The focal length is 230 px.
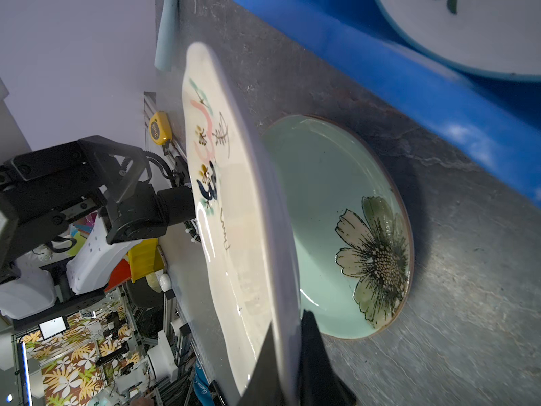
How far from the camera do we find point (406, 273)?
146mm

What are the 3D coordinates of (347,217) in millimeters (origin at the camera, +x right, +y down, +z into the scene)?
(67, 11, 190)

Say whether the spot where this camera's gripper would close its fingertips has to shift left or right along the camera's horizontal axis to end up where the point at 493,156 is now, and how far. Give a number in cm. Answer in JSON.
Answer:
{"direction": "right", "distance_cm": 4.5}

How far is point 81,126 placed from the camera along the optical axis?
0.549m

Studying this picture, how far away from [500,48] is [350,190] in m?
0.113

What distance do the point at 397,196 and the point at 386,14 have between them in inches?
3.85

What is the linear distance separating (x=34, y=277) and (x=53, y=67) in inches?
14.17

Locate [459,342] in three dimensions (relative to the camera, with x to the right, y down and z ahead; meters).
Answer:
(0.133, 0.092, 0.151)

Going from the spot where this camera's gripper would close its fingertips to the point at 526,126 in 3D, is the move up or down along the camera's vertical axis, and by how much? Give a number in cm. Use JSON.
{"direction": "up", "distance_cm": 6.3}

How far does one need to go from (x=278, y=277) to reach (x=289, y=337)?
16 millimetres

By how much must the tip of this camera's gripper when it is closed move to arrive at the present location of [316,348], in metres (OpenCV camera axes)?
(0.006, -0.009, -0.030)

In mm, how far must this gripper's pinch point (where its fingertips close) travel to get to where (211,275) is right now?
108

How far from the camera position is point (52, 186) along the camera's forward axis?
0.757 ft

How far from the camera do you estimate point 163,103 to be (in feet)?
1.663

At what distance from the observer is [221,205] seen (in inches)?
5.57

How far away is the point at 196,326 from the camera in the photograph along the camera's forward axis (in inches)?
26.38

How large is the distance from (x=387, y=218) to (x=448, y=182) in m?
0.043

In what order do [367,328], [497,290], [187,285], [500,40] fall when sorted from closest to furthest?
[500,40] < [497,290] < [367,328] < [187,285]

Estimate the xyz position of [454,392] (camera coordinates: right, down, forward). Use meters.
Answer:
(0.137, 0.132, 0.162)

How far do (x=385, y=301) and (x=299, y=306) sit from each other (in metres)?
0.135

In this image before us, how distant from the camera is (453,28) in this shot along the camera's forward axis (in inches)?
4.02

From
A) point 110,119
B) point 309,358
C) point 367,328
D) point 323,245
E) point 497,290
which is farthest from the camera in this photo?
point 110,119

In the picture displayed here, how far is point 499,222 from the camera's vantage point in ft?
0.395

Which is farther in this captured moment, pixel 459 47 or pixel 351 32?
pixel 459 47

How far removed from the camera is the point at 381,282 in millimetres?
173

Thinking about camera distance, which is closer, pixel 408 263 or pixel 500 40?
pixel 500 40

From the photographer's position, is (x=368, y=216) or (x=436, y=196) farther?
(x=368, y=216)
